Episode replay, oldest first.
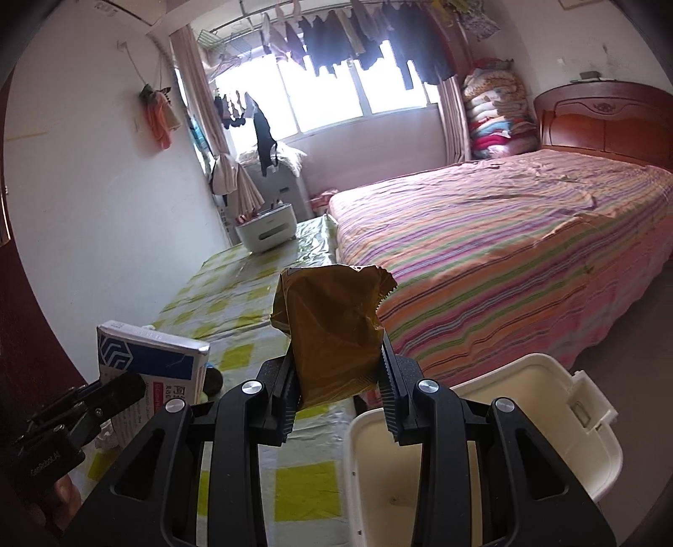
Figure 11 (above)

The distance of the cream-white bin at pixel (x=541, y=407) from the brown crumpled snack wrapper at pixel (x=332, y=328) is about 254 millimetres.
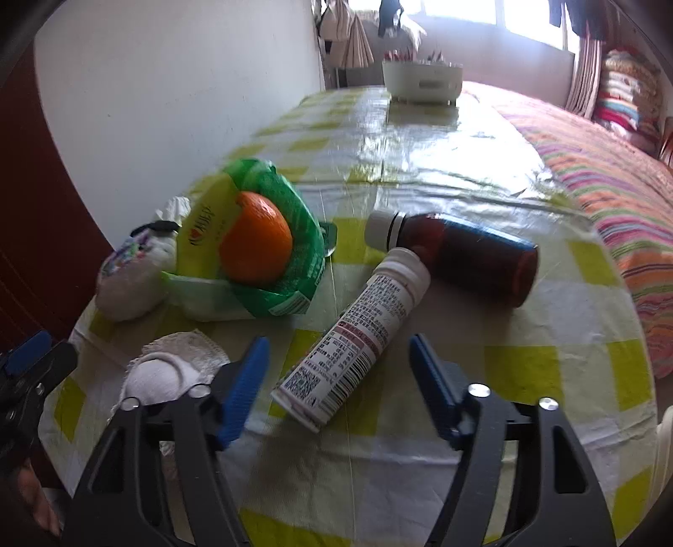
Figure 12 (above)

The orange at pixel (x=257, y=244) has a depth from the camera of 135 millimetres.
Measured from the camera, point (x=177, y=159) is 485 millimetres away.
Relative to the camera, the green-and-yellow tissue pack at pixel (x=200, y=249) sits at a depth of 158 millimetres.
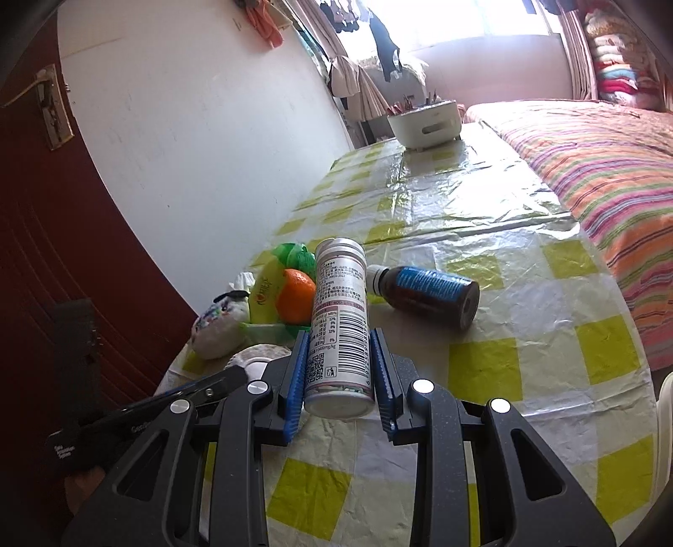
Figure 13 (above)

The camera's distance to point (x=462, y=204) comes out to 343 millimetres.
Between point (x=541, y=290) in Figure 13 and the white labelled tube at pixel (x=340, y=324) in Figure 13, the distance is 194 millimetres.
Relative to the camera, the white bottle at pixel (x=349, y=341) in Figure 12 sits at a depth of 111 millimetres.
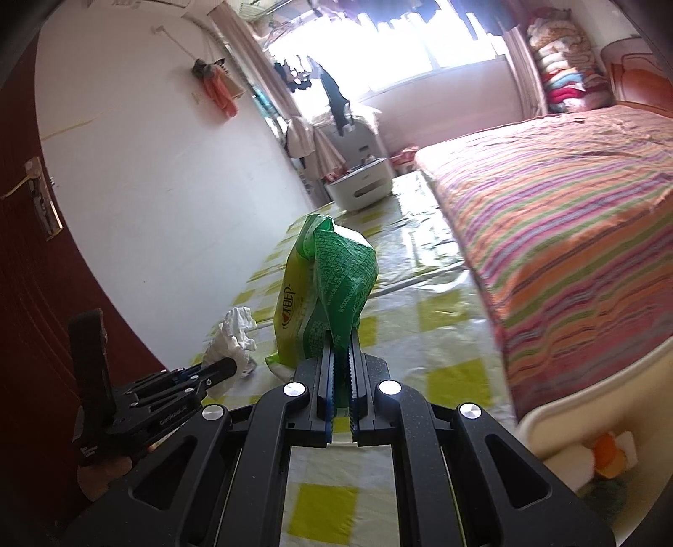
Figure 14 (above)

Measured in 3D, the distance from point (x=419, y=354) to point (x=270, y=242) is 1088 millimetres.
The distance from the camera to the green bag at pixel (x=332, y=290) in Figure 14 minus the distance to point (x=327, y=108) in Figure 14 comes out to -1738 millimetres.
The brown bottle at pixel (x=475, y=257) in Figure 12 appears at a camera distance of 125 millimetres.
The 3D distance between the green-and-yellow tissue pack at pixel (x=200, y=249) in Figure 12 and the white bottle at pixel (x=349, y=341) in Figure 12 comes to 119 millimetres.
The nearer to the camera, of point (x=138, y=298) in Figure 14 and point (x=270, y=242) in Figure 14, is point (x=138, y=298) in Figure 14.
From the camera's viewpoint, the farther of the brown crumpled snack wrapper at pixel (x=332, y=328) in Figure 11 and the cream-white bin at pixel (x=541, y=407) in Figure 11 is the cream-white bin.
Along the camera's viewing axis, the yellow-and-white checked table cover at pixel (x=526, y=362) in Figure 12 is 114 millimetres out.
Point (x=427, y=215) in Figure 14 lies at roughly 536 millimetres from the camera.
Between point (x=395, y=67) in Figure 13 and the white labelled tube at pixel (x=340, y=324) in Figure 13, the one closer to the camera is the white labelled tube at pixel (x=340, y=324) in Figure 13.
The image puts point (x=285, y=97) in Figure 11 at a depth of 2243 millimetres.
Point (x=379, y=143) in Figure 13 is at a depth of 910 millimetres.
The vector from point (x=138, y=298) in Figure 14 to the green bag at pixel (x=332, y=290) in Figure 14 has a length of 713 millimetres.
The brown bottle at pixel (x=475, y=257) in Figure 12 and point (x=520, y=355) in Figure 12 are 65 millimetres apart.
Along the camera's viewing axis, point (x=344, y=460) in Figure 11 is 166 millimetres out.
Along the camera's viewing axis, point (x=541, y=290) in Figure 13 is 180 millimetres out.
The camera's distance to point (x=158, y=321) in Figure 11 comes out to 594 millimetres.
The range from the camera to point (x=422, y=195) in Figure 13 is 416 millimetres.
